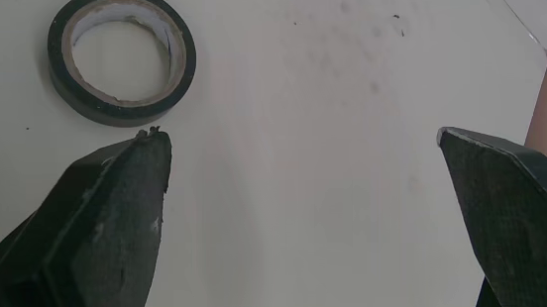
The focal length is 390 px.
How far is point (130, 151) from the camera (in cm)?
7.9
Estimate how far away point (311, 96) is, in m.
0.193
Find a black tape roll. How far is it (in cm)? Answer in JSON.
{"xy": [113, 3], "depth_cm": 14.4}
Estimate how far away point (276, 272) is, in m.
0.153
